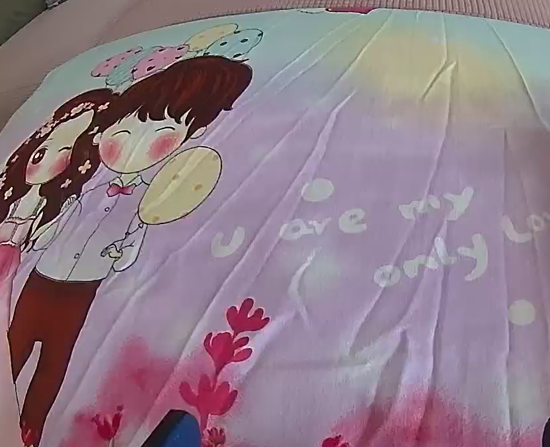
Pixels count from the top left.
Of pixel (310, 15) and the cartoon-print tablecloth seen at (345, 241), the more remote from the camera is pixel (310, 15).
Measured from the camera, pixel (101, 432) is 18.4 centimeters away.
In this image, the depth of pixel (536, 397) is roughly 13.6 centimeters.
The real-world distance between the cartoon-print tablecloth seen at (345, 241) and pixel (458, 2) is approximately 35.1 centimeters.
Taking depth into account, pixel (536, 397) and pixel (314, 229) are 14.3 centimeters apart.
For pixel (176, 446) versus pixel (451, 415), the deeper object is pixel (451, 415).
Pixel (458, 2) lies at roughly 38.0 centimeters from the camera.
